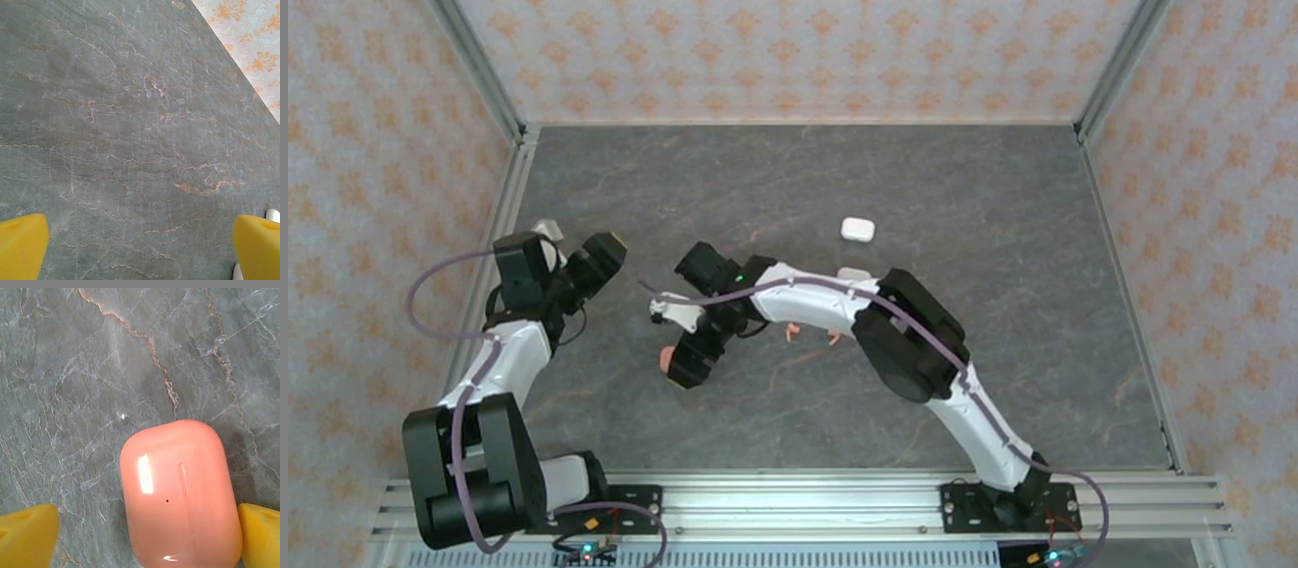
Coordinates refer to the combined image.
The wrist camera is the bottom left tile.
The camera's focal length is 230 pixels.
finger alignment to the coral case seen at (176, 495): 1.0 cm to the right / 1.5 cm up
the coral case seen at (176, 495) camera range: 8.1 cm
